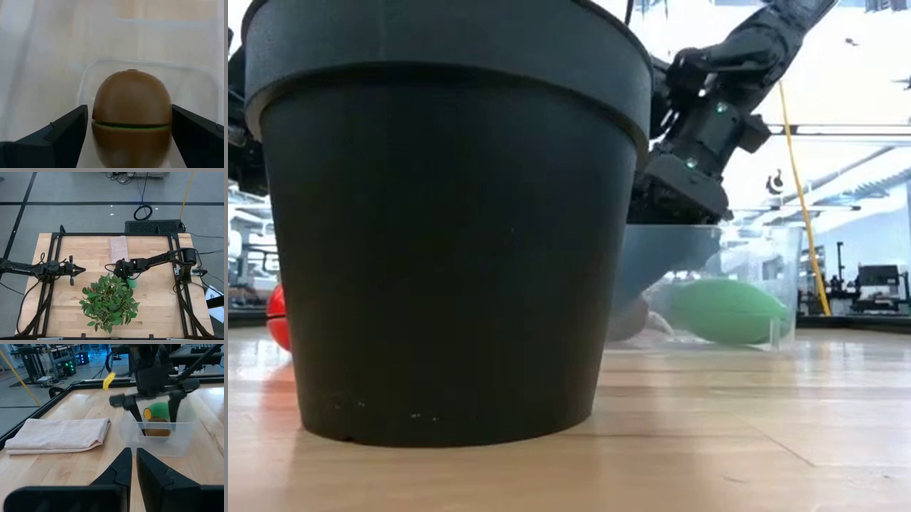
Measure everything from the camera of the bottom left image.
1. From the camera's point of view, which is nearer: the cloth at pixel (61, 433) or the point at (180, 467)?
the point at (180, 467)
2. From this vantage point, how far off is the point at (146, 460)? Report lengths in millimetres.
82 millimetres
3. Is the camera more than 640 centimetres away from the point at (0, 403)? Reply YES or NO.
NO
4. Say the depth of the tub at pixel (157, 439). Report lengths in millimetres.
262 millimetres
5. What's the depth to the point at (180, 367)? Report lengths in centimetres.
91.4 centimetres
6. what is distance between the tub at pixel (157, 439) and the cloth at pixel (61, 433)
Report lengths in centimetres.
23.5 centimetres
